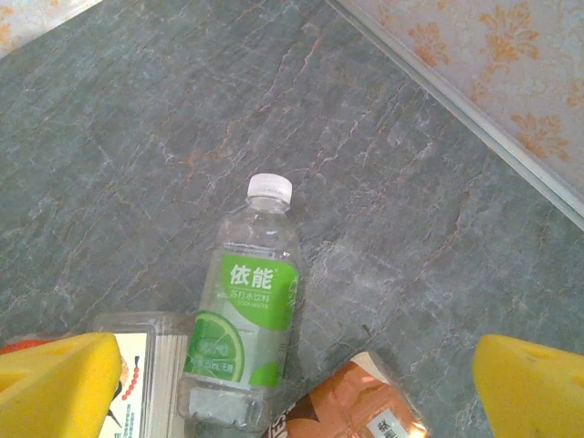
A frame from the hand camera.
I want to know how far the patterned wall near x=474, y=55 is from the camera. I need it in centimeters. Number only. 32.6
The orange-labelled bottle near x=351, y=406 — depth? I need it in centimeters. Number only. 18.4
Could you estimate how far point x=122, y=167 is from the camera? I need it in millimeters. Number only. 327
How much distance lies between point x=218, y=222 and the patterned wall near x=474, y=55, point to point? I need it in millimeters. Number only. 278
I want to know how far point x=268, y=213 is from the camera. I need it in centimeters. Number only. 24.8
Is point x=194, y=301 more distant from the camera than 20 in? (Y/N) N
